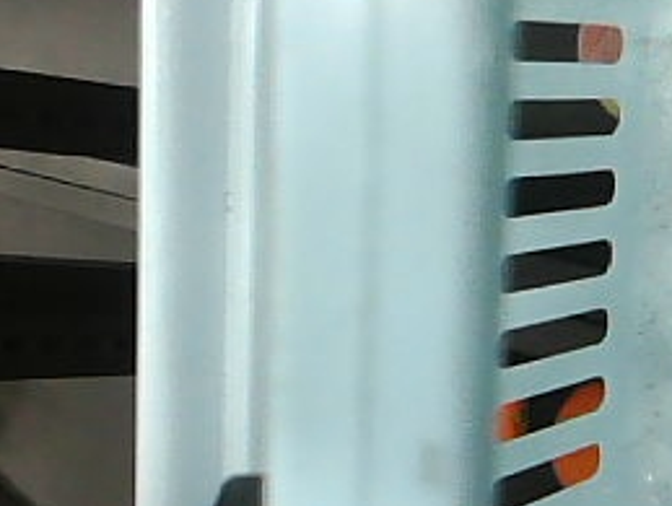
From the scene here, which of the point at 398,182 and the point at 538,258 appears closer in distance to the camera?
the point at 398,182

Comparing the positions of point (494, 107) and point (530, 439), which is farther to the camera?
point (530, 439)

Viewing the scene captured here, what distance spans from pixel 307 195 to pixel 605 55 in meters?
0.23

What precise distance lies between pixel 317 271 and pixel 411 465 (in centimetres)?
1.2

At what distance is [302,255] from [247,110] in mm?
126

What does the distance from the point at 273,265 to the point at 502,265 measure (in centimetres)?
1.3

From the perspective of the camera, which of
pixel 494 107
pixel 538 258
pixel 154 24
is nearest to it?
pixel 494 107

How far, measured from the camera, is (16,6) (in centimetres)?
129.0

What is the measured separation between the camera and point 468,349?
74mm

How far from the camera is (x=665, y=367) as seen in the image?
313 mm

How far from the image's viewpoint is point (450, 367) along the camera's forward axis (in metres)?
0.07

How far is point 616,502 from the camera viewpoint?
1.009 feet

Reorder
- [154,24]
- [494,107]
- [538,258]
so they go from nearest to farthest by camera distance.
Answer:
[494,107]
[154,24]
[538,258]

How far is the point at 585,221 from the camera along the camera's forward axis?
0.957 feet

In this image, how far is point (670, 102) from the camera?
30.1cm

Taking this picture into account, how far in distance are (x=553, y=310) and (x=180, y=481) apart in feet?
0.40

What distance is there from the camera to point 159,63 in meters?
0.20

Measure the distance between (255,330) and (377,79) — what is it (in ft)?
0.42

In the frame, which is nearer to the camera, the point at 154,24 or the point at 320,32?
the point at 320,32

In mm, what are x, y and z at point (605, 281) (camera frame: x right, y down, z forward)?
(63, 7, 299)

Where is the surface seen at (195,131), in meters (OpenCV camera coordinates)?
(-0.022, -0.020, 0.205)

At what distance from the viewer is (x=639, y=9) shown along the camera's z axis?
0.948ft

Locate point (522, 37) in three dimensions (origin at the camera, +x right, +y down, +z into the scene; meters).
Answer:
(0.040, -0.046, 0.275)
